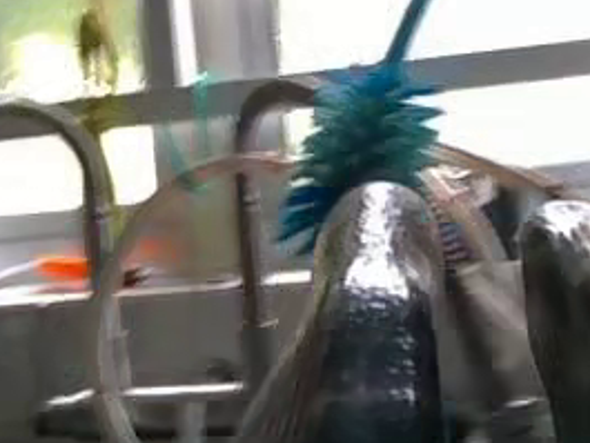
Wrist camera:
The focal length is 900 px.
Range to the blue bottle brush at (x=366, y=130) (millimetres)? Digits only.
361
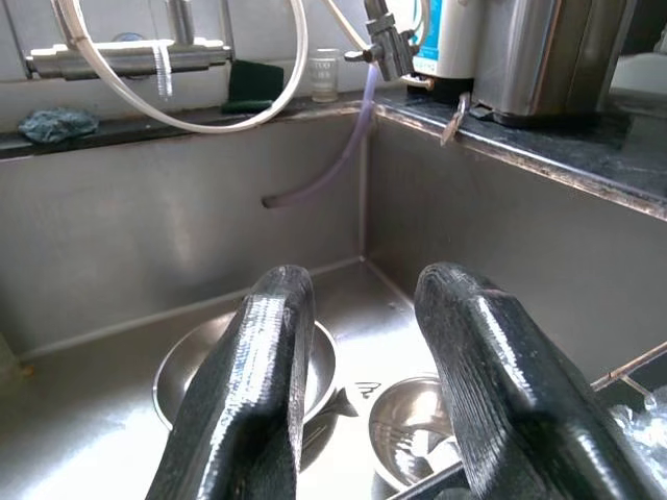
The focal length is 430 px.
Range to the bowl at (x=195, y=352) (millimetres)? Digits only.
456
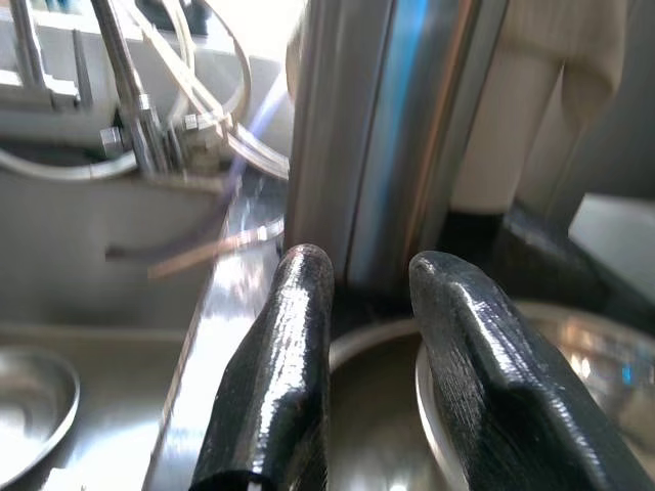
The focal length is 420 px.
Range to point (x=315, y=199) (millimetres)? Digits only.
266
